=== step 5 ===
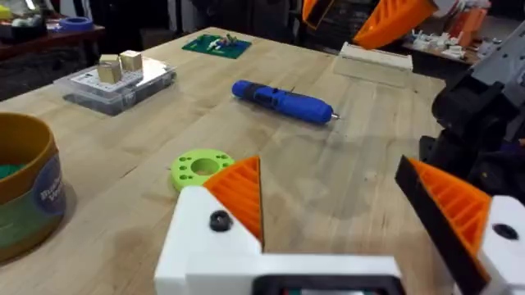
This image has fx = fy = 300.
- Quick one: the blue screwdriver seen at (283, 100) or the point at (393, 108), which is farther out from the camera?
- The point at (393, 108).
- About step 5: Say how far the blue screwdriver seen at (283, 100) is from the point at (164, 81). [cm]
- About 25.8 centimetres.
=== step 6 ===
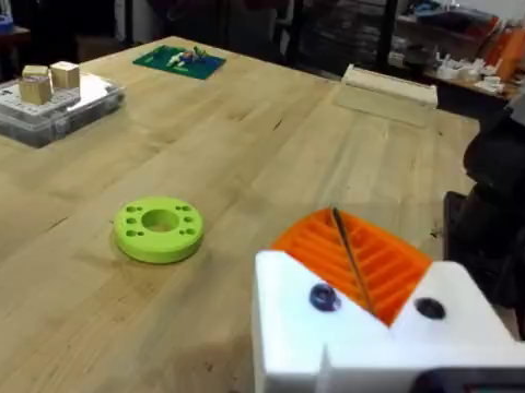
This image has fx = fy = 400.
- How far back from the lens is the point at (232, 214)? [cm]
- About 46.1 centimetres.
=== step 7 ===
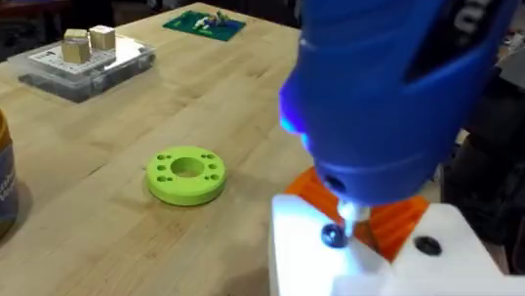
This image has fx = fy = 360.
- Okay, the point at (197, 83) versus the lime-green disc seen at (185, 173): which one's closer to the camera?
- The lime-green disc seen at (185, 173).
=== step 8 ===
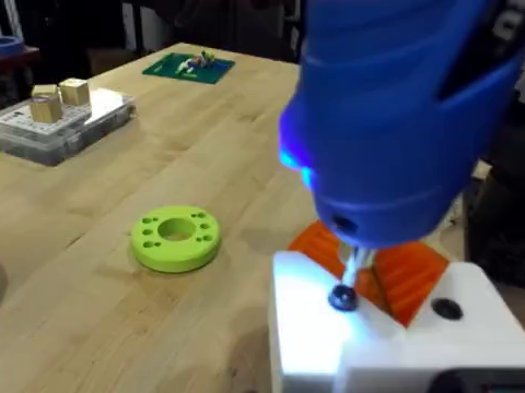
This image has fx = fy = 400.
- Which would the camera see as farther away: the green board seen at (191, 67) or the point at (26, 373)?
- The green board seen at (191, 67).
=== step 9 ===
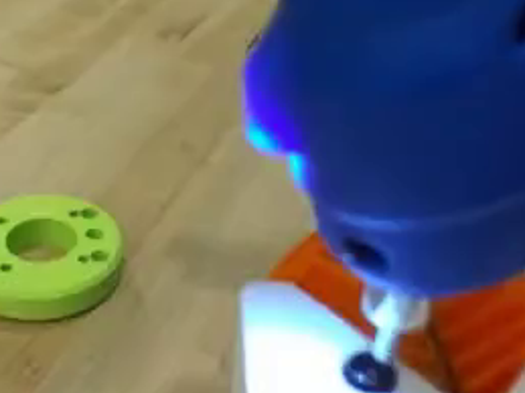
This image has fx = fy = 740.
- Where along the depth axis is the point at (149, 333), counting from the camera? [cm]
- About 37.6 centimetres.
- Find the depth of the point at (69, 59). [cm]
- About 61.3 centimetres.
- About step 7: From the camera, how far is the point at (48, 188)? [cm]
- About 37.1 centimetres.
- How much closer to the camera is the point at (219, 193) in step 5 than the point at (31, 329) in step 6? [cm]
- 15.9 centimetres.
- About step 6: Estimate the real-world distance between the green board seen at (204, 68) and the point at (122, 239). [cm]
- About 60.2 centimetres.
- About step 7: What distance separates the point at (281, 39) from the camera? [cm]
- About 89.4 centimetres.
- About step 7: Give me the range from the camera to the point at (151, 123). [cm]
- About 50.0 centimetres.
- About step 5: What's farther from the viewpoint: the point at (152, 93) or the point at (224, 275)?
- The point at (152, 93).
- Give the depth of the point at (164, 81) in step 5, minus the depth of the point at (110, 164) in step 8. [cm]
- 9.3 centimetres.
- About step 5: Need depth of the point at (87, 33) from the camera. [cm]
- About 124.8 centimetres.
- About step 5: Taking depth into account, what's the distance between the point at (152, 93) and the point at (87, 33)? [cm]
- About 90.5 centimetres.
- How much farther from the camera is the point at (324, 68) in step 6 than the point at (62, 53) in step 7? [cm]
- 140.1 centimetres.
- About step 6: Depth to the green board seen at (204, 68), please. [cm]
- About 87.6 centimetres.
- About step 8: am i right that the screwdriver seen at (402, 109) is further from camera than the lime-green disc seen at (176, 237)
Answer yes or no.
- No.
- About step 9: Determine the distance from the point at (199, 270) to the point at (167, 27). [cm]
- About 34.2 centimetres.
